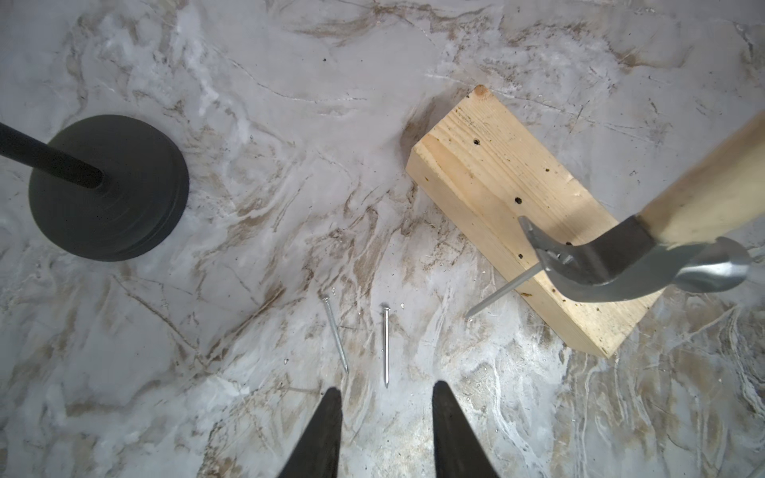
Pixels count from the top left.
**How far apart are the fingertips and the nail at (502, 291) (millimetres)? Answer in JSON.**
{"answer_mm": 142}

